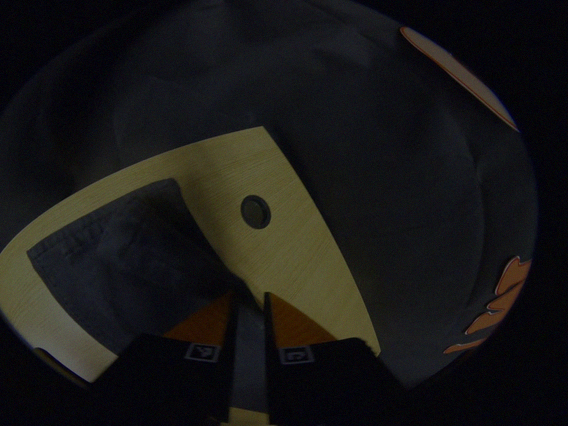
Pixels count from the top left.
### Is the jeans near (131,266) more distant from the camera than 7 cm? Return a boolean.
True

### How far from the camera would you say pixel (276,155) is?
About 39.8 cm.

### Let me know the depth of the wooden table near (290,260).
About 33.3 cm.

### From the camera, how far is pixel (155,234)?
About 18.6 cm.

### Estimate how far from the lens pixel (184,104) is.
About 36.5 cm.

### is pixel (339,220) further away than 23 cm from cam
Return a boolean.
True

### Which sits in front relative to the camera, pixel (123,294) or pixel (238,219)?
Pixel (123,294).

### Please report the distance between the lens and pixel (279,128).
About 38.1 cm.

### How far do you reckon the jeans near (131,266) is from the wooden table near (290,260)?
About 25.8 cm.

